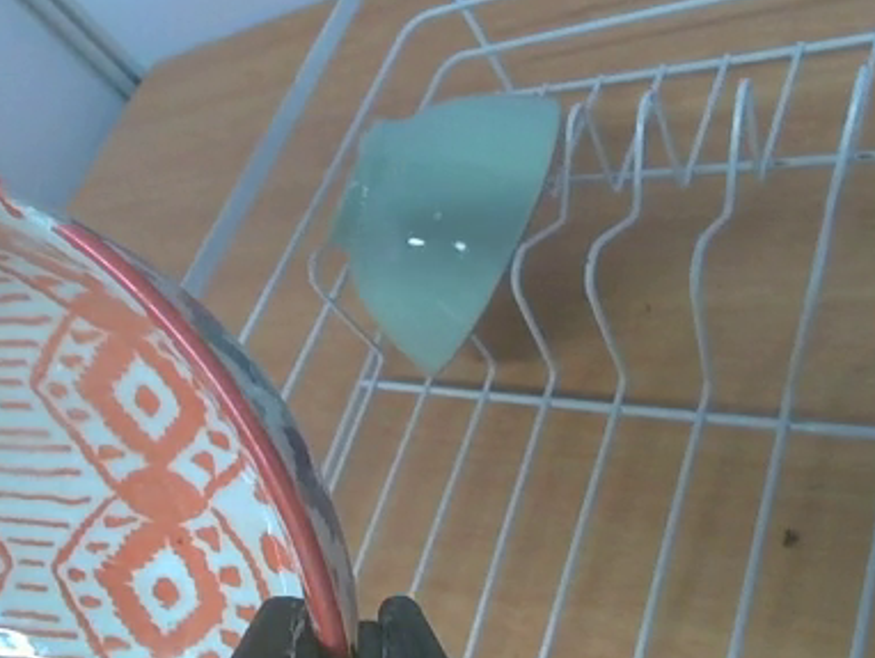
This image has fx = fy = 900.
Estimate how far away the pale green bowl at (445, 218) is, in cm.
34.5
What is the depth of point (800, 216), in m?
0.347
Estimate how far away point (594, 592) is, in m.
0.314
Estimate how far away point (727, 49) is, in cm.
42.3
